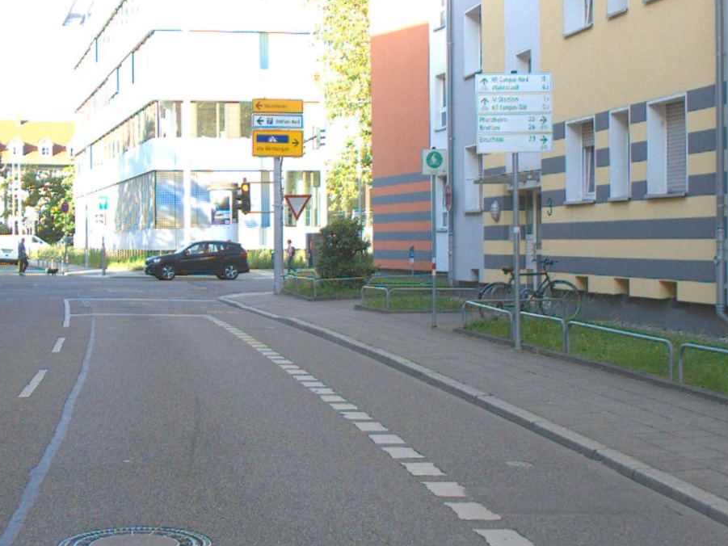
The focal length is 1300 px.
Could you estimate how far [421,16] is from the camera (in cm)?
3926

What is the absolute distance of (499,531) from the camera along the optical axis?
7057 mm

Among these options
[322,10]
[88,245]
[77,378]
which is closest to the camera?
[77,378]

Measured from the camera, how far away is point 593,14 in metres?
22.4

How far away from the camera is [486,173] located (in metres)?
27.3

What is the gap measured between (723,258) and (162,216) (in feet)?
187

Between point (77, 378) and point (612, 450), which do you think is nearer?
point (612, 450)

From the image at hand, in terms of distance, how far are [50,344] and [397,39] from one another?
23.7m

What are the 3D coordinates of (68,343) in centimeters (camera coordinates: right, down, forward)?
(-459, 106, 1998)

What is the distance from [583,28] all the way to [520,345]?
7366mm

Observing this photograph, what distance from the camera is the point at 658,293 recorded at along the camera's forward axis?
19.7m

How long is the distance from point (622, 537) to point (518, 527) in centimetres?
55

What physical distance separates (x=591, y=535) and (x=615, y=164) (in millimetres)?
14685

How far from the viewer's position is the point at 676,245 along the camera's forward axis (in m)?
19.1

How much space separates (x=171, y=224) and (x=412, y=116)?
113 ft

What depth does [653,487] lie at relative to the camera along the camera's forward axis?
8.68m

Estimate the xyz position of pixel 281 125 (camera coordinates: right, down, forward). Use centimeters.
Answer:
(-236, -402, 3718)

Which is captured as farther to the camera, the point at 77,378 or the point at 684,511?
the point at 77,378

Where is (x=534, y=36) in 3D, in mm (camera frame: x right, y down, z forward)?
(3140, -4192, 24639)

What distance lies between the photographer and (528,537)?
6956 mm

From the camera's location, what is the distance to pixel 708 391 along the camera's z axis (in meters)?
12.3

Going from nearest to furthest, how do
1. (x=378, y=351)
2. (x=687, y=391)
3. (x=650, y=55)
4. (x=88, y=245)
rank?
(x=687, y=391) → (x=378, y=351) → (x=650, y=55) → (x=88, y=245)

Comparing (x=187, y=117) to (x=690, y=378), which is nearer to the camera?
(x=690, y=378)
